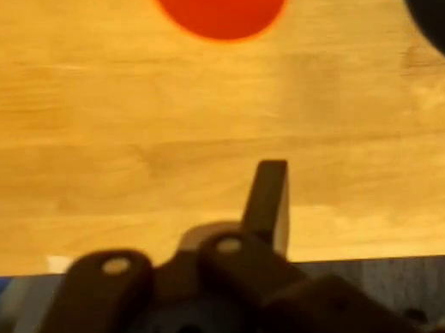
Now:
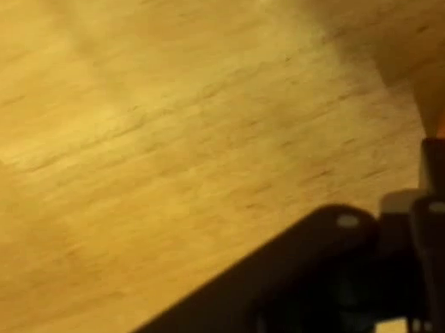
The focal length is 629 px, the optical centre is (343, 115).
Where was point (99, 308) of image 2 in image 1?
out of view
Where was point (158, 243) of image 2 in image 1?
out of view
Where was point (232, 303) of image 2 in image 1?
on the gripper
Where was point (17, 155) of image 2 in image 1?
out of view
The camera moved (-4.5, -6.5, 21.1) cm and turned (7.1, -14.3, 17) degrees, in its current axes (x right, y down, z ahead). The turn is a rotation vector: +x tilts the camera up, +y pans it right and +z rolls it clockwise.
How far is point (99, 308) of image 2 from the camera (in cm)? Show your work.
Match in image 1: out of view, so can't triangulate
Estimated depth ≈ 26.2 cm
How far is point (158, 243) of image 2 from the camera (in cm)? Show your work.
Match in image 1: out of view, so can't triangulate
Estimated depth ≈ 24.5 cm
